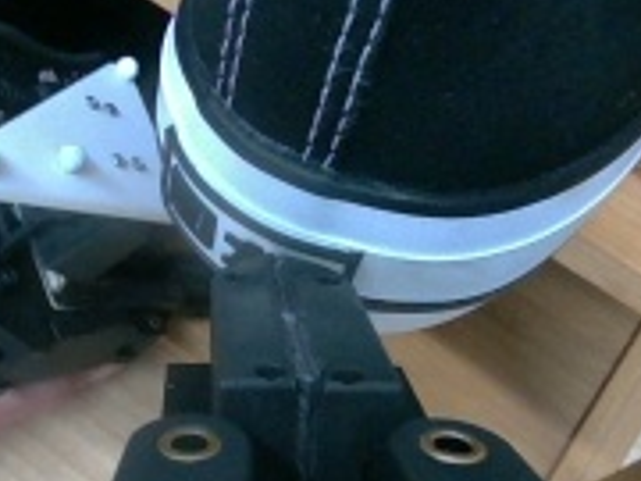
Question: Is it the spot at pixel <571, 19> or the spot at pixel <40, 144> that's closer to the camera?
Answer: The spot at pixel <571, 19>

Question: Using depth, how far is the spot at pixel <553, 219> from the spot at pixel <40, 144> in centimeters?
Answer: 11.8 centimeters

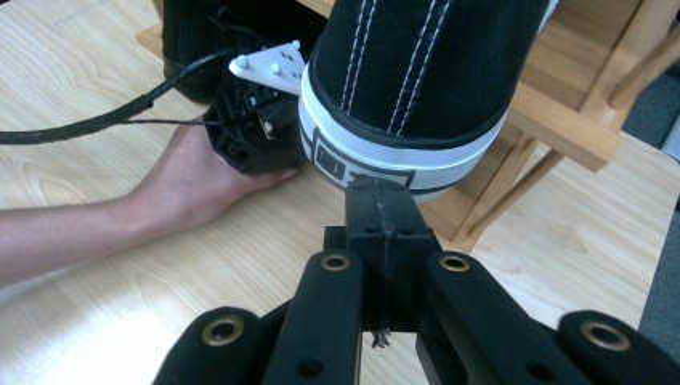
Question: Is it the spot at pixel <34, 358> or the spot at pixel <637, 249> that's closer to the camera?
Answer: The spot at pixel <34, 358>

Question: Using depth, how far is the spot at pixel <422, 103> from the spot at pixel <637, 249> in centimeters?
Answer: 37.7 centimeters

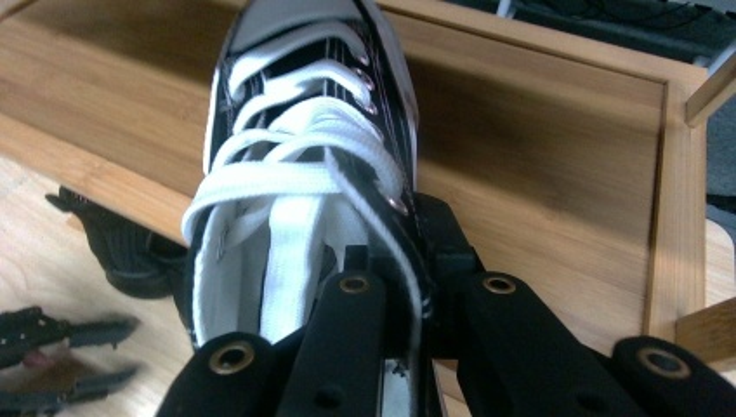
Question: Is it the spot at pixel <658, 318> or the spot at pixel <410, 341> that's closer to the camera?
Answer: The spot at pixel <410, 341>

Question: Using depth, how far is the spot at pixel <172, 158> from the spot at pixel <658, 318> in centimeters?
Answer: 23.4 centimeters

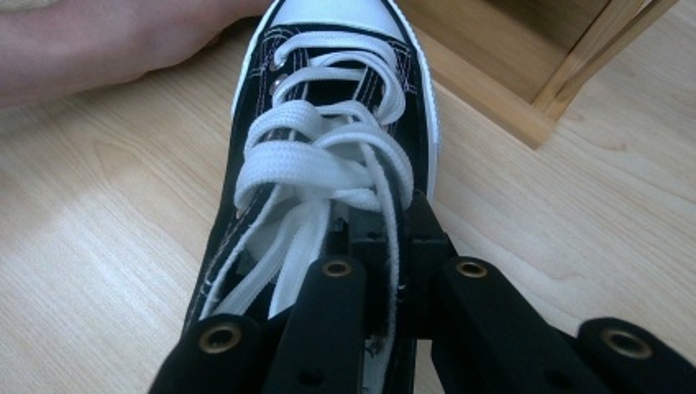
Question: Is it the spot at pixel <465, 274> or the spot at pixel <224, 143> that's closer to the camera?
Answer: The spot at pixel <465, 274>

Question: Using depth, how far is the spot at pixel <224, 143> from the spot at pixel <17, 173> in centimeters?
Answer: 12.5 centimeters

